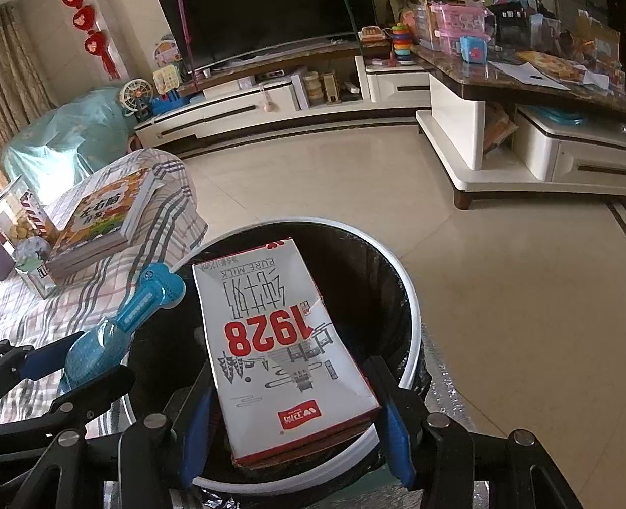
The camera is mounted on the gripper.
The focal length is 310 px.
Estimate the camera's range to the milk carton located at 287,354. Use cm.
10.2cm.
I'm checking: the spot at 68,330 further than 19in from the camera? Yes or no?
No.
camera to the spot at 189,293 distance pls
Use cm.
24.5cm.
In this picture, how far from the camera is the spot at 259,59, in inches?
60.8in.
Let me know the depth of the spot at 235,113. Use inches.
65.9in.
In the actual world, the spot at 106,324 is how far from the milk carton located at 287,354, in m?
0.122m.
